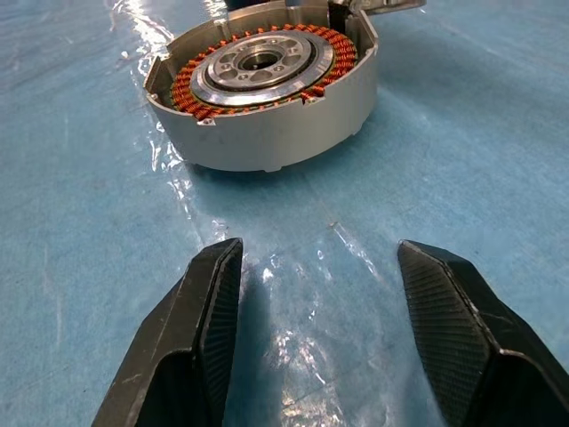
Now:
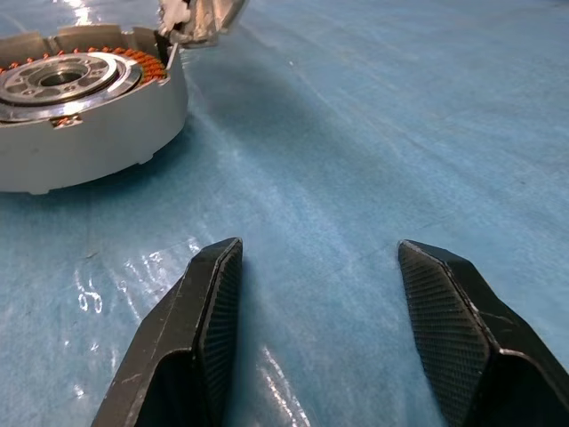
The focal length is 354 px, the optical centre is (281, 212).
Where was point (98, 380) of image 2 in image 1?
[399, 331]
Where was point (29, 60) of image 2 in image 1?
[211, 49]
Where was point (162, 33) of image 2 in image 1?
[339, 2]
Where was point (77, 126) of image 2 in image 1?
[318, 103]
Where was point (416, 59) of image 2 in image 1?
out of view
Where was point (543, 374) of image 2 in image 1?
on the gripper
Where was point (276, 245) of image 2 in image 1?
[513, 201]
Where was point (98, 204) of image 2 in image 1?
[313, 177]
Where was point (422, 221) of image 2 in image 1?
out of view
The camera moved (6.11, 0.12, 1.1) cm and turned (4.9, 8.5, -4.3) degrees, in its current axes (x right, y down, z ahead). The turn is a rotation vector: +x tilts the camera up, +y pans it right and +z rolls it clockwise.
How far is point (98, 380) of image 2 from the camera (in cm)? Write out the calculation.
Same point in image 1: (399, 331)
Lens distortion: small
With the camera's turn undone = (399, 331) rotated by (-4.9, -8.5, 4.3) degrees = (336, 367)
Disparity in x = 336 - 98 = 238 px
Pixels from centre = 336 - 281 = 55 px
Depth = (focal length * move right - pixels from centre * move ahead) / disparity = (354 * 6.11 - 55 * 1.1) / 238 = (2162.94 - 60.5) / 238 = 2102.44 / 238 = 8.8 cm
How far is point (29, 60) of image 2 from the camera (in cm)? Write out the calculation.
Same point in image 1: (211, 49)
Lens distortion: small
With the camera's turn undone = (211, 49) rotated by (-4.9, -8.5, 4.3) degrees = (170, 72)
Disparity in x = 170 - 29 = 141 px
Pixels from centre = 170 - 281 = -111 px
Depth = (focal length * move right - pixels from centre * move ahead) / disparity = (354 * 6.11 - (-111) * 1.1) / 141 = (2162.94 - (-122.1)) / 141 = 2285.04 / 141 = 16.2 cm
